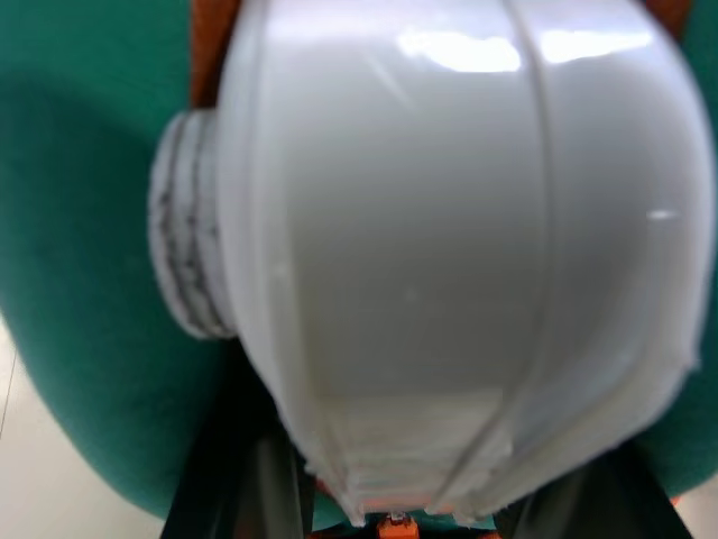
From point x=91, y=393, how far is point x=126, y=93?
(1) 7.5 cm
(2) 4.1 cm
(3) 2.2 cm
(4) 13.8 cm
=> 2
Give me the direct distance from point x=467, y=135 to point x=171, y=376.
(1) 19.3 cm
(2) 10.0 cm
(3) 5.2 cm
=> 3
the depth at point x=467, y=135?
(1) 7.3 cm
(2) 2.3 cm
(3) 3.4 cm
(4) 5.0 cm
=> 4
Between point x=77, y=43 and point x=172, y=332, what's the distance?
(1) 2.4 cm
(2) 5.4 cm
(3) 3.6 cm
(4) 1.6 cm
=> 3
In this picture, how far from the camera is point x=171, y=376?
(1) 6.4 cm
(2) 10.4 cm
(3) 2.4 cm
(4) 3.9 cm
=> 1
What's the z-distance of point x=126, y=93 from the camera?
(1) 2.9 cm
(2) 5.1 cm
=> 2
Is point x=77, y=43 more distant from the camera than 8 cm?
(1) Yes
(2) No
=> 2
